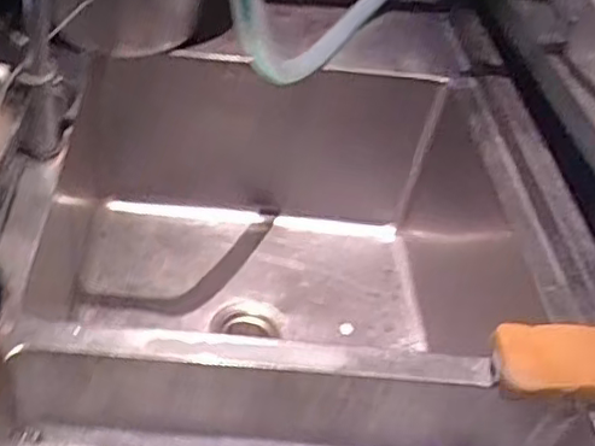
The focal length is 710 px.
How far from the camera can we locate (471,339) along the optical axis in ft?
4.64

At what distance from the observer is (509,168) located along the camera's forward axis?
1.01 meters

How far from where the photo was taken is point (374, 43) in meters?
1.25

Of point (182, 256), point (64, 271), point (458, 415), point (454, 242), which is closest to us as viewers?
point (458, 415)

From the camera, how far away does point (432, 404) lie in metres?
0.68

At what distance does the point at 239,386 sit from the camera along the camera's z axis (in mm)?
644

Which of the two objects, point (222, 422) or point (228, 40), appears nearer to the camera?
point (222, 422)

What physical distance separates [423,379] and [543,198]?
0.38m

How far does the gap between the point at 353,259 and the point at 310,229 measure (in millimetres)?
88

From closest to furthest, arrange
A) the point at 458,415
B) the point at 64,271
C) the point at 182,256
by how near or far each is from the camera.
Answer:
the point at 458,415 < the point at 64,271 < the point at 182,256

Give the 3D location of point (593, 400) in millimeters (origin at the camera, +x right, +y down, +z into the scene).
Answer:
(255, 157, 660)

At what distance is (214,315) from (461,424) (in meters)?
0.46

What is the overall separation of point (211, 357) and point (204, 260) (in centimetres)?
58.3

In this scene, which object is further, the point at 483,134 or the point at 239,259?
the point at 239,259

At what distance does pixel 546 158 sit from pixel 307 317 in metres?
0.40

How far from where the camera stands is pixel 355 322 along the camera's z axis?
1.10 meters

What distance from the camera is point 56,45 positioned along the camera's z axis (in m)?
1.07

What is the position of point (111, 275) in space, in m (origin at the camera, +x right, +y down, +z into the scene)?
(-0.289, 0.082, 1.083)

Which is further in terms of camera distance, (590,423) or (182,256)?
(182,256)

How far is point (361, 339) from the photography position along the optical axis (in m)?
1.09

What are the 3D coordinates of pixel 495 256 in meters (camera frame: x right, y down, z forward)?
(0.342, 0.061, 1.316)

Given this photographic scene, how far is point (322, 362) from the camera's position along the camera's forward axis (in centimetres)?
63.9

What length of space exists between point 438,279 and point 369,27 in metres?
0.46
